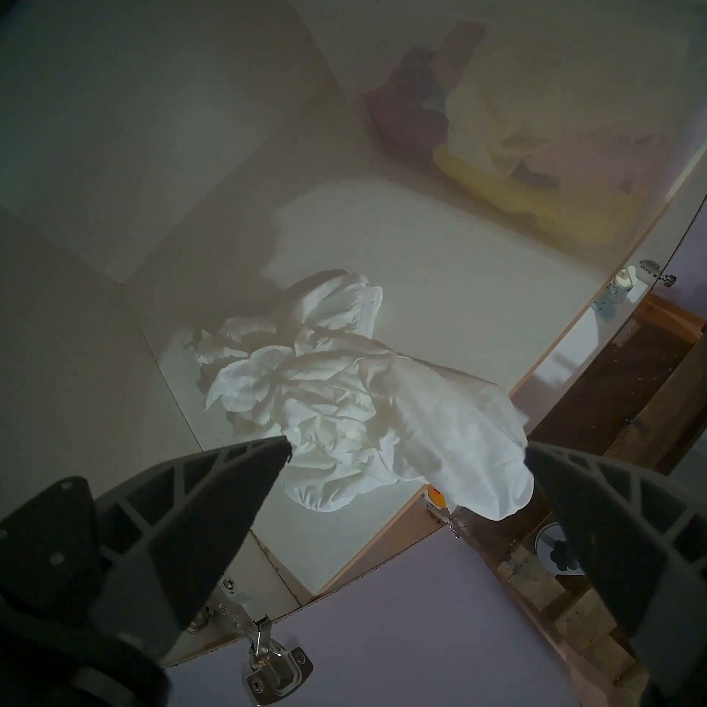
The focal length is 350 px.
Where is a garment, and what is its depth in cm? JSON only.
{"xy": [407, 447], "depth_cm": 24.0}
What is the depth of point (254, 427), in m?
0.297
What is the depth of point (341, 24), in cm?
26.3
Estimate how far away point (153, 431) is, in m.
0.314
